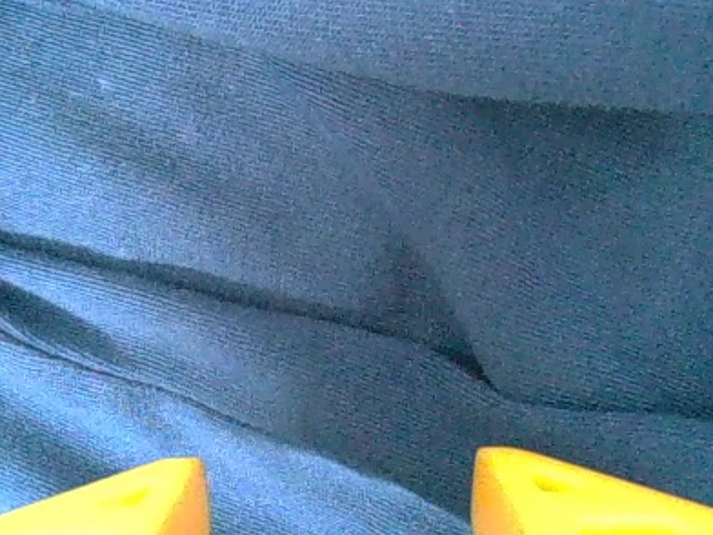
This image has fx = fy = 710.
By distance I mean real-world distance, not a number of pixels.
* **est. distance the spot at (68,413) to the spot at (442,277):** 6.8 centimeters
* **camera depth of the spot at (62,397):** 12.1 centimeters
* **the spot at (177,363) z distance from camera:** 11.6 centimeters
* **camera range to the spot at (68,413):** 12.2 centimeters
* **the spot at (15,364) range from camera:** 12.1 centimeters
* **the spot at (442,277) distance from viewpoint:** 10.6 centimeters
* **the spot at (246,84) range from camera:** 10.5 centimeters
